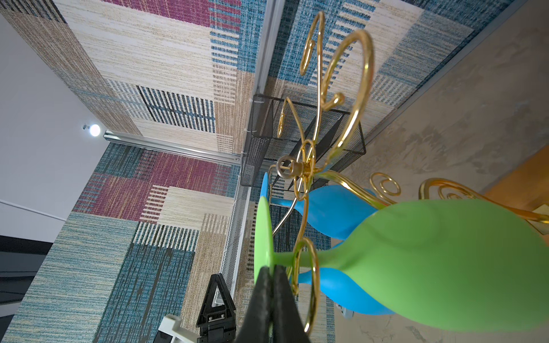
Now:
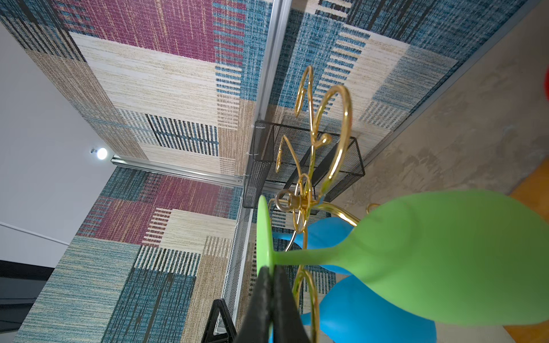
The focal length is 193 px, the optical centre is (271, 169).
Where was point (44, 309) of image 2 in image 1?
[46, 282]
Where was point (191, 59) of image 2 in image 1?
[184, 23]
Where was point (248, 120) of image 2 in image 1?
[246, 94]
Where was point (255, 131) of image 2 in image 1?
[253, 105]
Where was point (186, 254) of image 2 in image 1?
[185, 230]
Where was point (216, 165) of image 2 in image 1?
[212, 142]
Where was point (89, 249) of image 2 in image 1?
[86, 225]
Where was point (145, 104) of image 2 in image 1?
[136, 74]
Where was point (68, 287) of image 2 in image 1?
[68, 261]
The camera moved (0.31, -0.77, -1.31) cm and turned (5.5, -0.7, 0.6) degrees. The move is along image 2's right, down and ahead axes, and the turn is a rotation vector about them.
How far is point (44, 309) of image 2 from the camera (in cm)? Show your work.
Same point in image 1: (46, 282)
Lens distortion: small, but non-square pixels can throw off triangulation
Depth by eye ≈ 56.5 cm
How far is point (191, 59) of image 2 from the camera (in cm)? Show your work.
Same point in image 1: (184, 23)
Lens distortion: small, but non-square pixels can throw off triangulation
Depth by eye ≈ 44.7 cm
